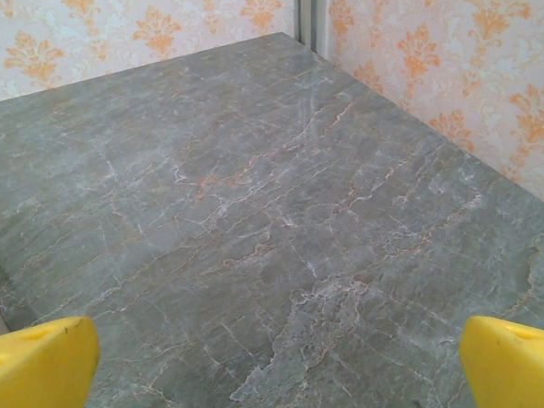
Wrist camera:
I need the actual distance from the surface at column 353, row 372 to the surface at column 432, row 298, not the on-screen one. Answer: It's about 6.4 cm.
I need the actual distance from the surface at column 100, row 49 to the surface at column 204, row 302, not the on-screen one. Answer: It's about 36.7 cm.
I need the actual distance from the surface at column 394, row 119 to the surface at column 408, row 180, not the on-screen one. Answer: It's about 9.0 cm.
How big is the depth gap between the surface at column 100, row 49 and the surface at column 408, row 180? Answer: It's 15.4 cm deeper.
Can you tell how far the surface at column 432, row 298 is from the camera? Answer: Approximately 20.5 cm.
I need to know which is nearer the camera, the surface at column 204, row 302 or the surface at column 443, row 203. Answer: It looks like the surface at column 204, row 302 is nearer.
At what distance from the camera does the surface at column 353, row 372 appear? Answer: Estimated at 17.9 cm.
Find out if the surface at column 394, row 119 is farther than 50 cm from the camera
(Y/N) Answer: N
